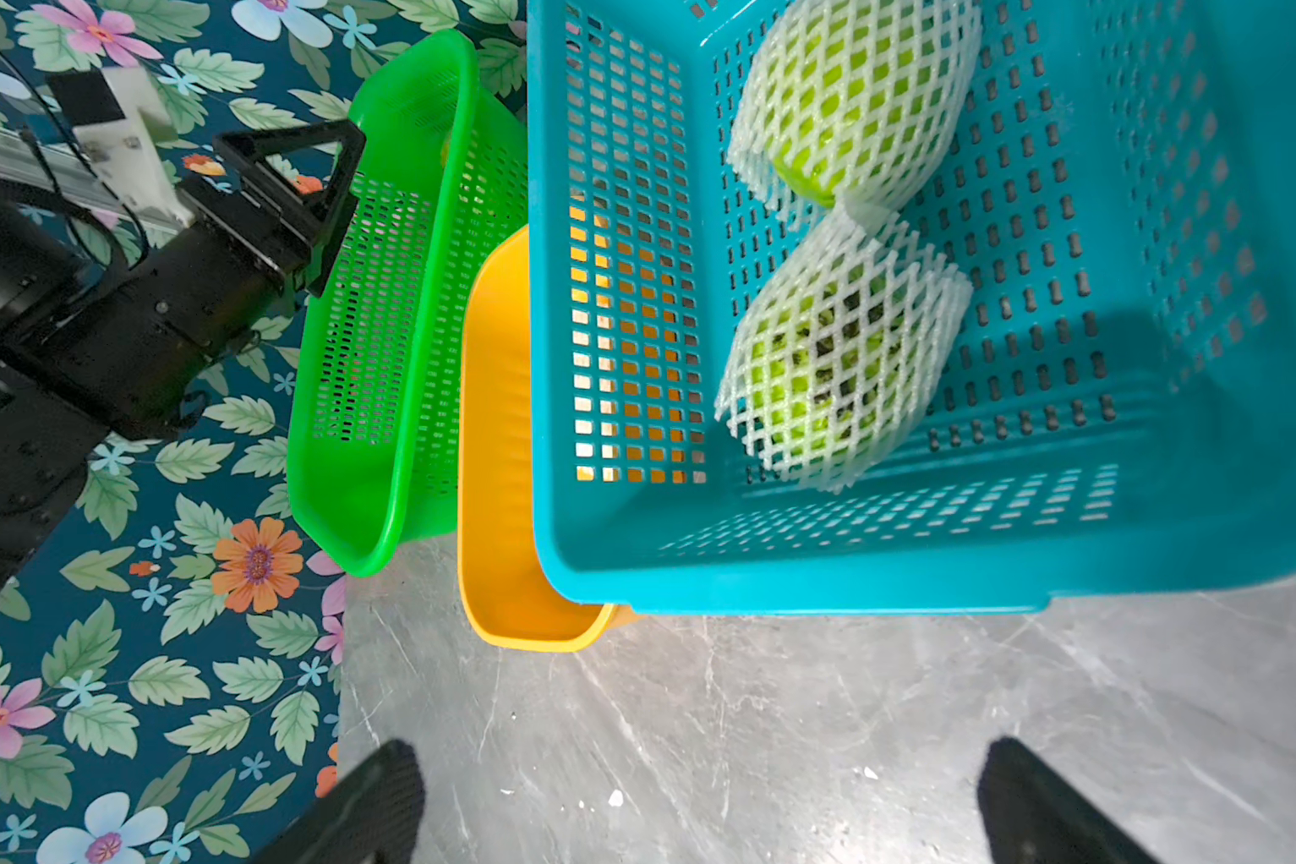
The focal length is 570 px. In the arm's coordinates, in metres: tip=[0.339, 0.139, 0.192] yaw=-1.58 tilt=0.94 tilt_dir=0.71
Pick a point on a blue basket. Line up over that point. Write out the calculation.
Blue basket: pixel (1202, 348)
Spot straight below the gripper: (994, 654)
Offset right in the picture ~ 0.074 m
Offset up in the picture ~ 0.091 m
Picture right, in the arm's axes = (cos(yaw), sin(yaw)) = (cos(-1.58), sin(-1.58)) = (-0.009, -1.000)
Picture up, in the arm's axes = (-sin(yaw), cos(yaw)) = (1.000, -0.009)
Move = offset right * picture right + offset up * picture up = 0.074 * (-0.009, -1.000) + 0.091 * (1.000, -0.009) = (0.090, -0.075) m
Goal = tip + move = (0.339, 0.139) + (0.090, -0.075) = (0.429, 0.064) m
Length of the move = sqrt(0.090**2 + (-0.075)**2) = 0.117 m
Already lined up (within 0.02 m)? 0.117 >= 0.02, so no
